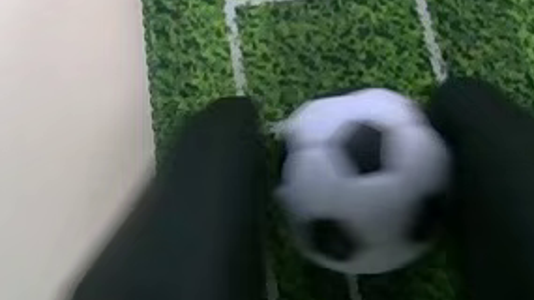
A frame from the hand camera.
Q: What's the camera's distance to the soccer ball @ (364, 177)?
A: about 8.4 centimeters
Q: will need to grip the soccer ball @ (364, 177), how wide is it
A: about 2.1 centimeters
